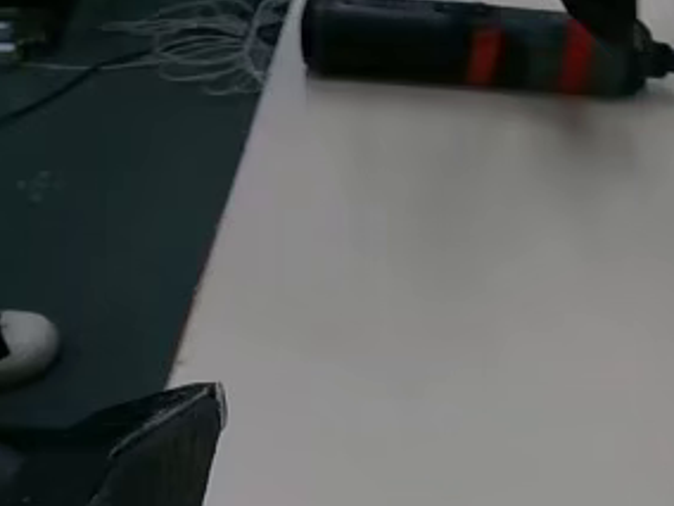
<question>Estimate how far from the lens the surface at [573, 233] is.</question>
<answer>33.8 cm.</answer>
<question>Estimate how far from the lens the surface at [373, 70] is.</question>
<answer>40.3 cm.</answer>
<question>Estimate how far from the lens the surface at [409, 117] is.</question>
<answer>39.1 cm.</answer>
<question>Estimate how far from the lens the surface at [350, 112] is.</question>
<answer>39.2 cm.</answer>
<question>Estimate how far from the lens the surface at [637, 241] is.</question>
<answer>33.4 cm.</answer>
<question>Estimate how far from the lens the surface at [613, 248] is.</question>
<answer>33.2 cm.</answer>
